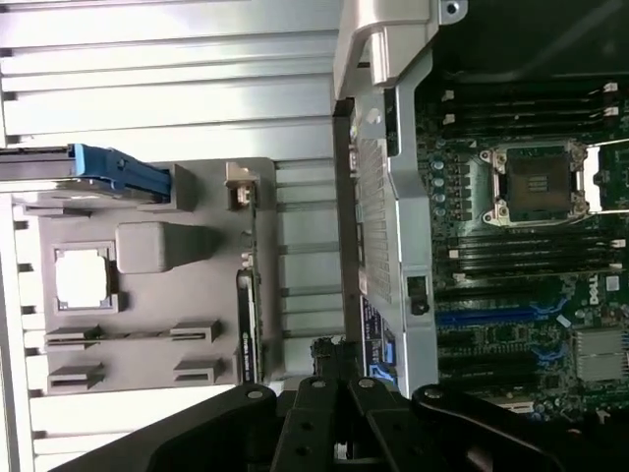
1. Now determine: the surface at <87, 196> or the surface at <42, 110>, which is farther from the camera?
The surface at <42, 110>.
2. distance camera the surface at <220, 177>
35.9 centimeters.
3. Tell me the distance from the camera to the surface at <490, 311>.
35.0 centimeters.
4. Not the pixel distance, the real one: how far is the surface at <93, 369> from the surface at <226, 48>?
32.2 centimeters.
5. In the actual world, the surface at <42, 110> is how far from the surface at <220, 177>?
18.3 centimeters.
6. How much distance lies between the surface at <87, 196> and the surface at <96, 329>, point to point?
16.0 centimeters.
